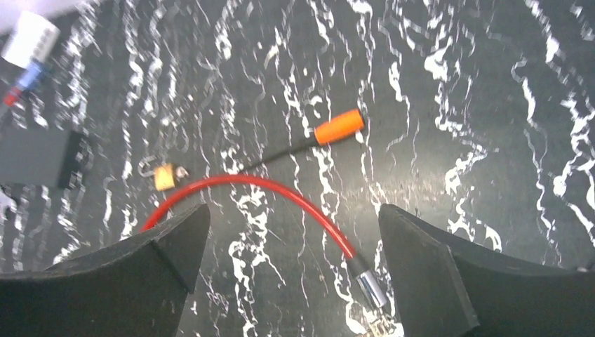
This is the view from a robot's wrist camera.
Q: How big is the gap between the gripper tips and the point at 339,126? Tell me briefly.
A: I'd put it at 9.9 inches.
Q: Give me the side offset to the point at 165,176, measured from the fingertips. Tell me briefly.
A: It's 7.4 inches left.
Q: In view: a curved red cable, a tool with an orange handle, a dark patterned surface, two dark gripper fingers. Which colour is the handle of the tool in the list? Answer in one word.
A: Orange
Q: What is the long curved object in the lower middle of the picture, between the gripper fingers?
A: A red cable or tube
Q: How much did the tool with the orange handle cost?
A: The photo doesn't show what it cost, so I can't tell.
